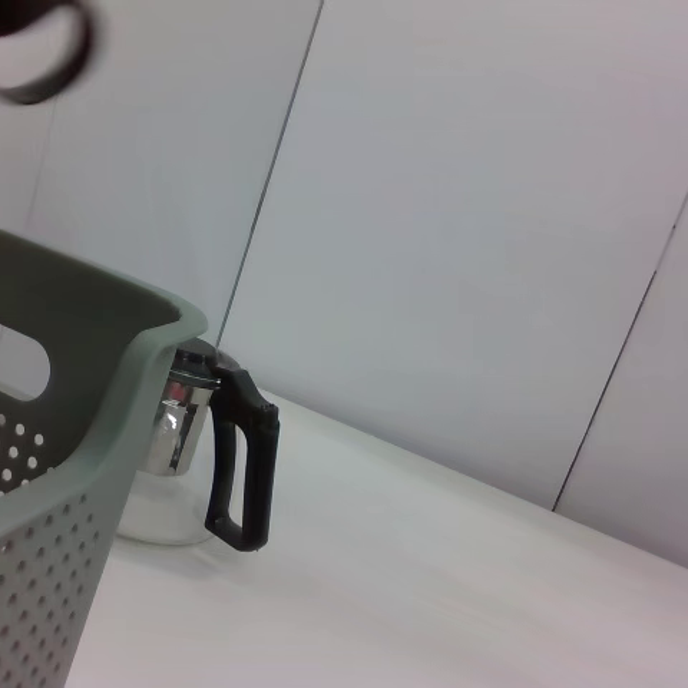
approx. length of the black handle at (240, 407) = 11cm
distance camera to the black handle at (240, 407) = 52cm
